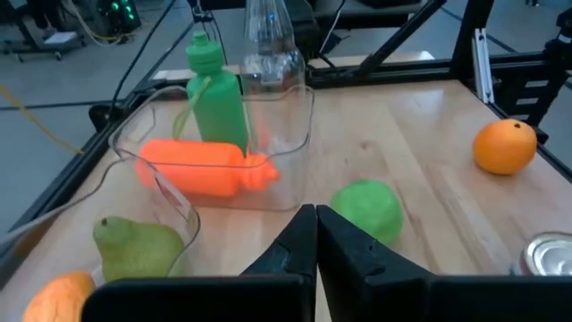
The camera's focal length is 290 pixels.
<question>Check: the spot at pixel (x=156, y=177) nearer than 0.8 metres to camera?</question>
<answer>Yes</answer>
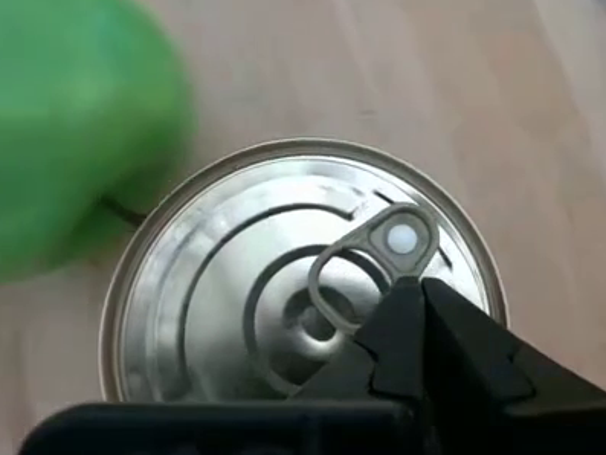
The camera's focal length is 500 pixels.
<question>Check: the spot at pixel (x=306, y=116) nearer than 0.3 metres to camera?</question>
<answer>Yes</answer>
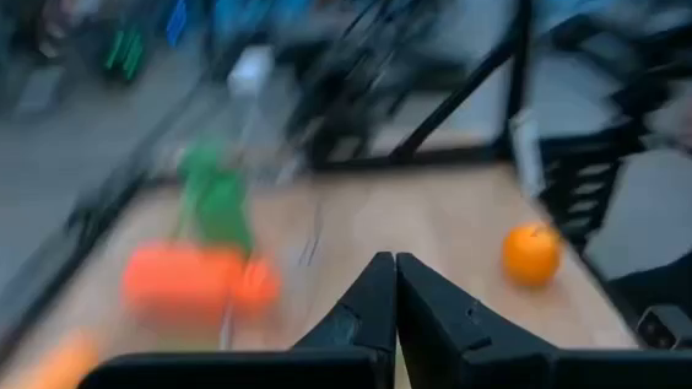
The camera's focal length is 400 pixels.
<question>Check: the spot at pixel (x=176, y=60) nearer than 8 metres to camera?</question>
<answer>Yes</answer>
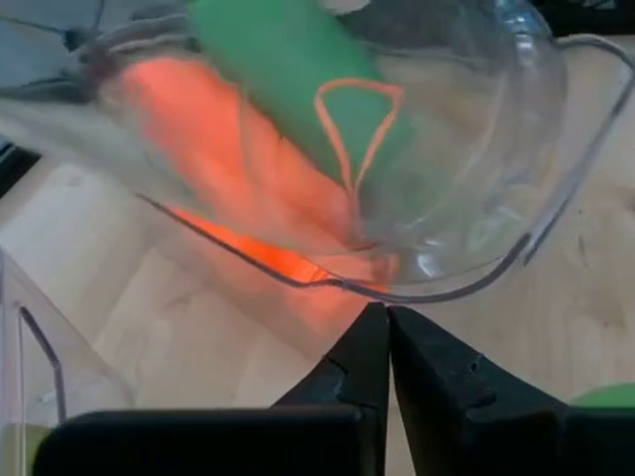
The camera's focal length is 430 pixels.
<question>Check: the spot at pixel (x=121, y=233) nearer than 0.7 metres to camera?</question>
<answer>Yes</answer>
